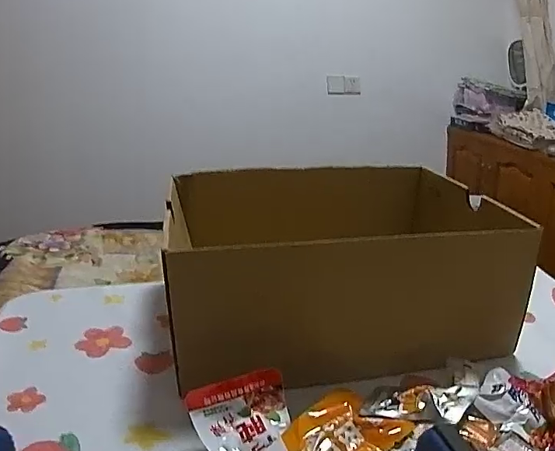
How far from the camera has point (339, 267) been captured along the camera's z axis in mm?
325

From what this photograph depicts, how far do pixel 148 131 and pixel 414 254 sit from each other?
1987mm

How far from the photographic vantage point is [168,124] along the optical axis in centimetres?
214.8

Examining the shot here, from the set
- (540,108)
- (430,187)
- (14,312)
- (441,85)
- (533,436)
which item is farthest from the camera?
(441,85)

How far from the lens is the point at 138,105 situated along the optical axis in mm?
2092

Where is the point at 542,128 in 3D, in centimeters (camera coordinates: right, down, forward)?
(118.4, -46.0, 186.5)

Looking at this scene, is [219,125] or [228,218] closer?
[228,218]

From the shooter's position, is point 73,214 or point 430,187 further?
point 73,214

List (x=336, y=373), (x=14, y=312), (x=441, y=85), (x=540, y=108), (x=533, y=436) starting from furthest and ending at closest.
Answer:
(x=441, y=85)
(x=540, y=108)
(x=14, y=312)
(x=336, y=373)
(x=533, y=436)

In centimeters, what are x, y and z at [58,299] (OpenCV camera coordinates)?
(-24.9, 8.1, 50.0)

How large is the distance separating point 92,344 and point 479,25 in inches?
100.95

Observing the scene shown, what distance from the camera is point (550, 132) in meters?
1.830

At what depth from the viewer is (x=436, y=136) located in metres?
2.426

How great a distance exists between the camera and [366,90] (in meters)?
2.284

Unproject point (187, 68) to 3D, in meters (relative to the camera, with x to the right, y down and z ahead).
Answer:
(-0.391, -0.729, 2.084)

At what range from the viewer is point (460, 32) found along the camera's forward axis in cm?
226.6

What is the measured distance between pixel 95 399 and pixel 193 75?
1.966 metres

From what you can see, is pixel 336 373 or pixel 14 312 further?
pixel 14 312

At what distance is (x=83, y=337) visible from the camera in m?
0.425

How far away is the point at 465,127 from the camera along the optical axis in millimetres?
2274

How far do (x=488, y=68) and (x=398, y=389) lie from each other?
2.485 metres

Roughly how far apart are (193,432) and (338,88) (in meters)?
2.142

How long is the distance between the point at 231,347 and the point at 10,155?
2.135 metres
